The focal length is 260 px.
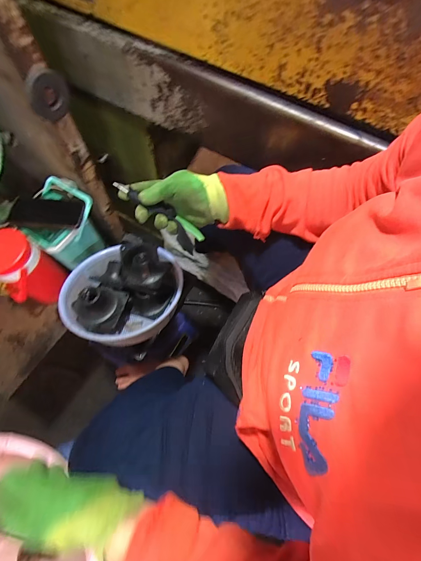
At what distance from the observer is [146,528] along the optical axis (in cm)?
26.3

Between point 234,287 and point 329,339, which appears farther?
point 234,287

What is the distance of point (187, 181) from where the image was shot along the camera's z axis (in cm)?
35.7

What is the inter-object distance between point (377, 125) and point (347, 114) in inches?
1.84

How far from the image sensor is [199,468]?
0.35 metres

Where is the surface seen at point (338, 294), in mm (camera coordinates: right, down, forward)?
(98, 11, 203)

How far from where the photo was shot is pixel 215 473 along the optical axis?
0.35 meters

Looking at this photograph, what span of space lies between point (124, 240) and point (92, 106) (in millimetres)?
382

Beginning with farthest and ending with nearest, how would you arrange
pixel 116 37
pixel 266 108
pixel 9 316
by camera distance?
pixel 9 316 > pixel 116 37 > pixel 266 108

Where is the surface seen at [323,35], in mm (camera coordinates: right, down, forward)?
(151, -327, 353)

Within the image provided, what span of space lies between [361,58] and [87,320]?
628 millimetres

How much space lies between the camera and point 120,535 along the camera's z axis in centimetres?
26.0

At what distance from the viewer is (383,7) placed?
30.5 centimetres

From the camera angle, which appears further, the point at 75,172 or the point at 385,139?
the point at 75,172

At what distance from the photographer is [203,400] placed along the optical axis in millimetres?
410

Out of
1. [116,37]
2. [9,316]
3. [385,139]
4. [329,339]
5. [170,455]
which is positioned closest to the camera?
[329,339]

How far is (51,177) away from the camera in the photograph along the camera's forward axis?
630mm

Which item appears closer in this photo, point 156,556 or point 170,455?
point 156,556

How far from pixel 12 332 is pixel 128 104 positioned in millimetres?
630

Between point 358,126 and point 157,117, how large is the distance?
417 mm

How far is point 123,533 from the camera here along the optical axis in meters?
0.26

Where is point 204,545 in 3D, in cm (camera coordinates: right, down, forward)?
(-0.6, 25.7, 25.7)

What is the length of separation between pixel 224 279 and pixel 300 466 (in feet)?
2.65
